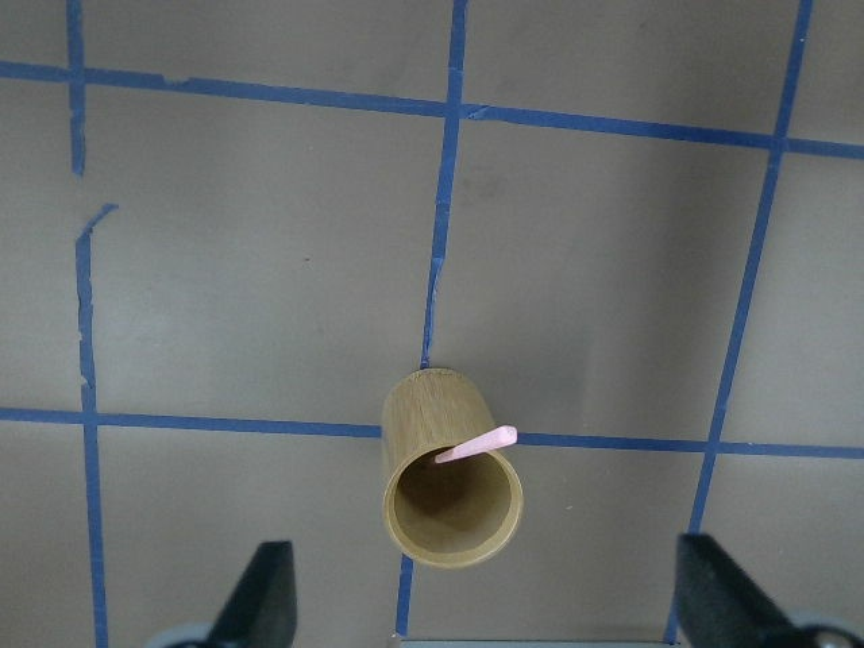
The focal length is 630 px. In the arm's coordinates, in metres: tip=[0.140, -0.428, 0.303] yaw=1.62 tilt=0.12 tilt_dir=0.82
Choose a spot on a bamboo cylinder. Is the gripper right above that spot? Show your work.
Bamboo cylinder: at (451, 513)
Where the gripper would land: (417, 323)
Gap right in the image ≈ 0.016 m
Gap up in the image ≈ -0.118 m
Image right, in the arm's axes = (cos(yaw), sin(yaw)) = (cos(1.62), sin(1.62)) = (-0.049, 0.999)
Image up, in the arm's axes = (-sin(yaw), cos(yaw)) = (-0.999, -0.049)
Move = gap right · image right + gap up · image up = 0.016 · (-0.049, 0.999) + (-0.118) · (-0.999, -0.049) = (0.117, 0.022) m
Goal = tip + move = (0.140, -0.428) + (0.117, 0.022) = (0.257, -0.406) m
Distance to move = √(0.117² + 0.022²) = 0.119 m
Lined up (within 0.02 m)? 0.119 ≥ 0.02, so no
